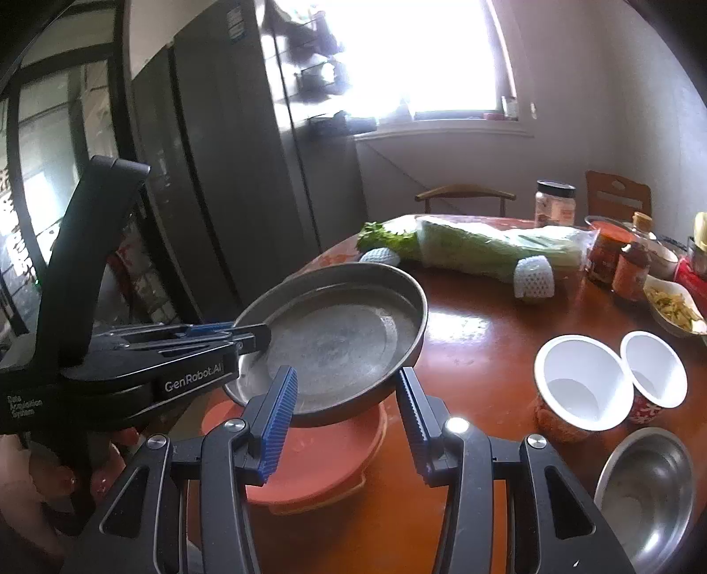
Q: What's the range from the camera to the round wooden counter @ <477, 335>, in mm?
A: 305 mm.
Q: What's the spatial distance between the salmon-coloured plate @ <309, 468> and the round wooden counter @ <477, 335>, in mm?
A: 241 mm.
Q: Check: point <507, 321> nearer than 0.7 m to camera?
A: Yep.
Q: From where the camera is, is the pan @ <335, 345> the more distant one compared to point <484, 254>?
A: Nope.
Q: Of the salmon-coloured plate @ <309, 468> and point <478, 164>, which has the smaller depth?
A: The salmon-coloured plate @ <309, 468>.
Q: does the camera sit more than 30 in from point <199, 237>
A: Yep.
